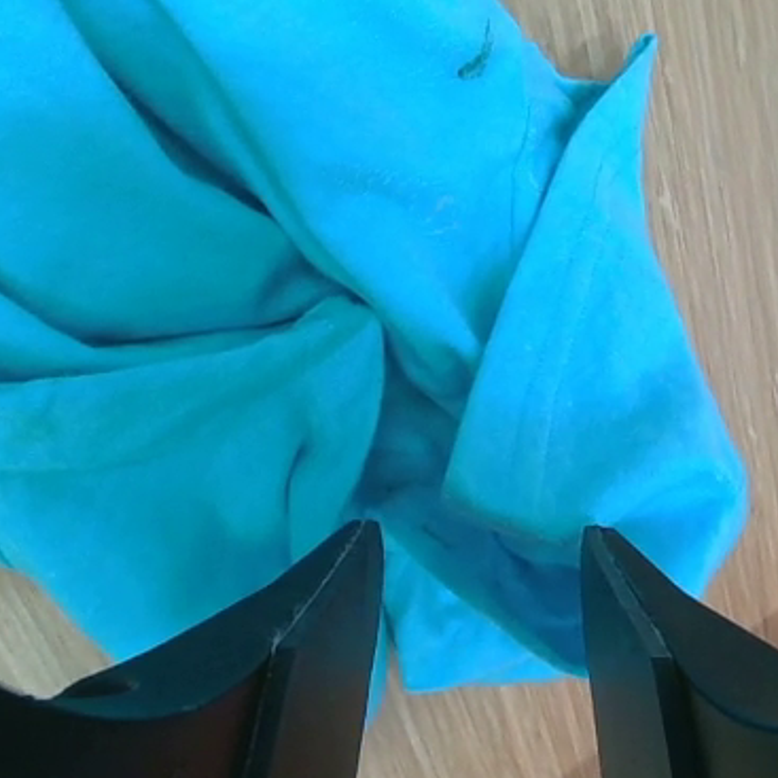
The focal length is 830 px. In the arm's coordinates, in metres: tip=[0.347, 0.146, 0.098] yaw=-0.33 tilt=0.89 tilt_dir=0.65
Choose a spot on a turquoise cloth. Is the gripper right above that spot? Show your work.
Turquoise cloth: pixel (225, 249)
Where the gripper would land: (349, 494)
Error right in the image ≈ -0.025 m
Error up in the image ≈ 0.054 m
Image right, in the arm's axes = (cos(yaw), sin(yaw)) = (cos(-0.33), sin(-0.33)) = (0.946, -0.324)
Image up, in the arm's axes = (-sin(yaw), cos(yaw)) = (0.324, 0.946)
Move = error right × image right + error up × image up = -0.025 × (0.946, -0.324) + 0.054 × (0.324, 0.946) = (-0.006, 0.059) m
Goal = tip + move = (0.347, 0.146) + (-0.006, 0.059) = (0.341, 0.205) m
Length of the move = √((-0.006)² + 0.059²) = 0.059 m
Lined up (within 0.02 m)? 0.059 ≥ 0.02, so no
